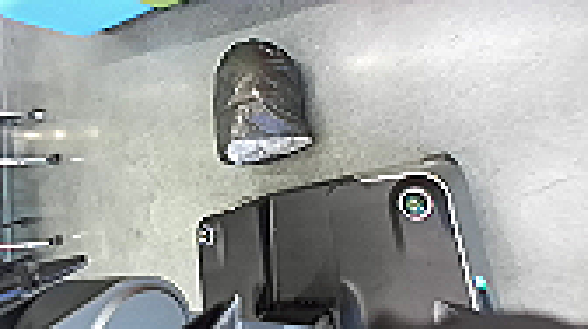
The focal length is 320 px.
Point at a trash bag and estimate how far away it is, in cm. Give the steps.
Pixel: (260, 124)
Endpoints: (215, 107), (301, 94)
Apparent span = √((301 − 215)² + (107 − 94)²) = 87 px
Physical span ≈ 24.2 cm
Distance from the camera = focal length × physical span / apparent span = 320 × 24.2 / 87 = 89.0 cm
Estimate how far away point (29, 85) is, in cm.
213.7
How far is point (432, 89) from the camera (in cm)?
78.8
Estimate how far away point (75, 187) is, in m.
1.823
